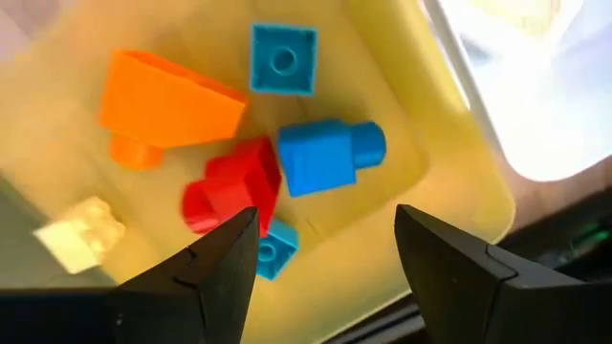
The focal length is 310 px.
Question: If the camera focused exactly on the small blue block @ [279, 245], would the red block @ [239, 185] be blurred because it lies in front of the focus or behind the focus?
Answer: in front of the focus

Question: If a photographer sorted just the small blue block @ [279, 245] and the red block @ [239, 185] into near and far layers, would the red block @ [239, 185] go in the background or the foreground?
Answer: the foreground

